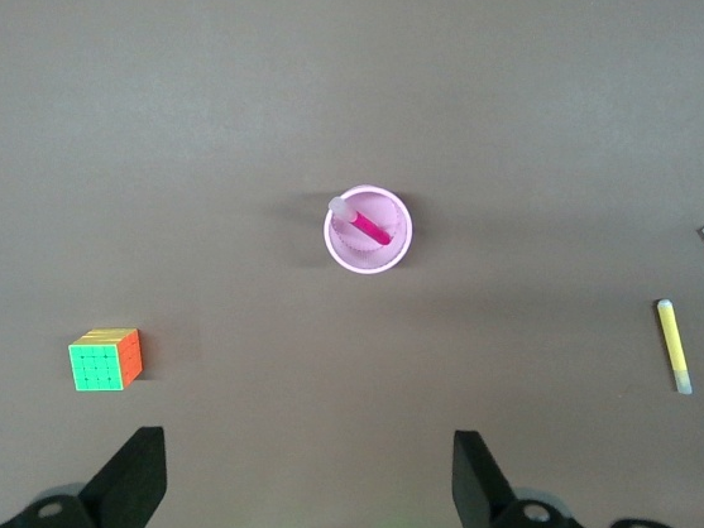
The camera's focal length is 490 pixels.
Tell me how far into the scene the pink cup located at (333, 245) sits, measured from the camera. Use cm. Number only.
51.5
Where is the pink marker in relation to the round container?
The pink marker is inside the round container.
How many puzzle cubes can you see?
There is one puzzle cube.
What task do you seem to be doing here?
Possibly putting markers in a cup
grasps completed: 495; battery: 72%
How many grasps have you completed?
I have completed 495 grasps.
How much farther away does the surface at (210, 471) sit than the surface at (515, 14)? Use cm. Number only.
11.6
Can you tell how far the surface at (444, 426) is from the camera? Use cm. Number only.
65.1
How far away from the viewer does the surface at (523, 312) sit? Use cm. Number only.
62.0
